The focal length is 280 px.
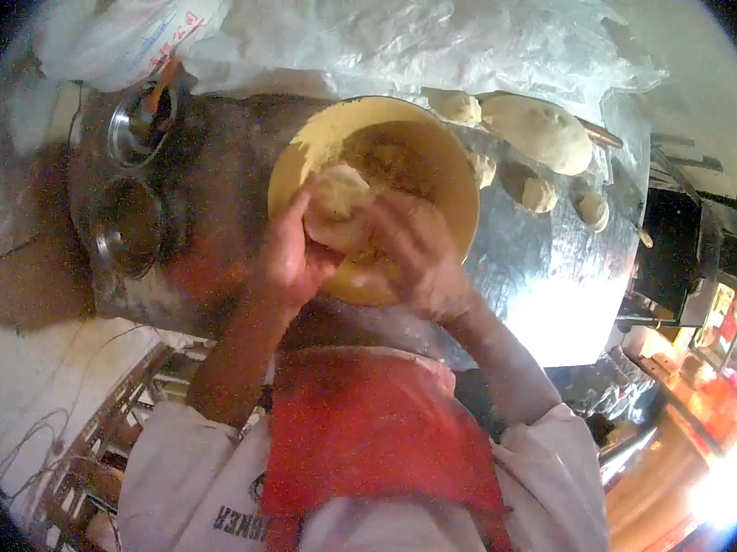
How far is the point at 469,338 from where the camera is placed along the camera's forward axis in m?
0.30

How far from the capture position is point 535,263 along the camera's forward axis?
1.617ft

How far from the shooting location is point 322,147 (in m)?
0.37

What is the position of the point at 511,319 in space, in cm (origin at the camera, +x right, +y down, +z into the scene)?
(29.5, 8.9, 52.6)

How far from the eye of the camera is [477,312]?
11.64 inches

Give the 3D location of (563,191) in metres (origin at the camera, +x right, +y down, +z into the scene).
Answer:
(0.392, -0.173, 0.454)

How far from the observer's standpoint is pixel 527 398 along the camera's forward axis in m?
0.29

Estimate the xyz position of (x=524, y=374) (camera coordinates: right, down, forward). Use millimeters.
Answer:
(191, 121, 294)

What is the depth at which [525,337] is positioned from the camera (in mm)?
544

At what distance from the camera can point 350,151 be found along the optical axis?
1.281 feet

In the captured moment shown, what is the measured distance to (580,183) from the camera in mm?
447

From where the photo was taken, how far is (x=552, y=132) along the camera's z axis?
1.156ft
